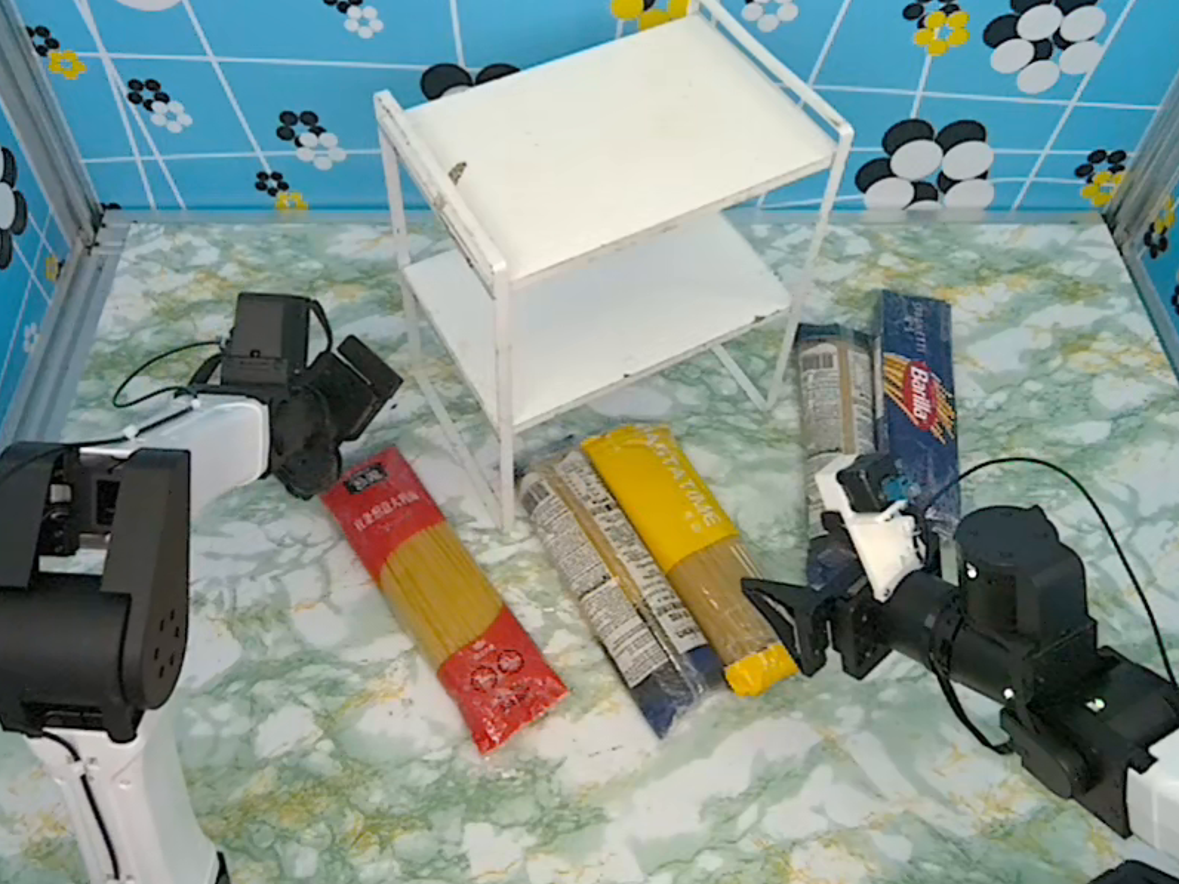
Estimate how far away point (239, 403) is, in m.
0.72
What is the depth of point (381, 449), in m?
1.02
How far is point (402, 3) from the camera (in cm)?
106.8
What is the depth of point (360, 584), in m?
0.95
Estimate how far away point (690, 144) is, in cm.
81.2
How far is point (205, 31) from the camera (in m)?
1.09
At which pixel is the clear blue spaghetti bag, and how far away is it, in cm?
(582, 532), 94.2 cm
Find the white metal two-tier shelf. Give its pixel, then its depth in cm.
(579, 221), 76.6 cm
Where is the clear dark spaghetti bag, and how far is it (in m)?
(837, 367), 1.055 m
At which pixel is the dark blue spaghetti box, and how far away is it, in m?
(904, 325), 1.083 m
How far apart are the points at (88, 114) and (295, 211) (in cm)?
24.5
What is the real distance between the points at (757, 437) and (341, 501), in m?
0.40
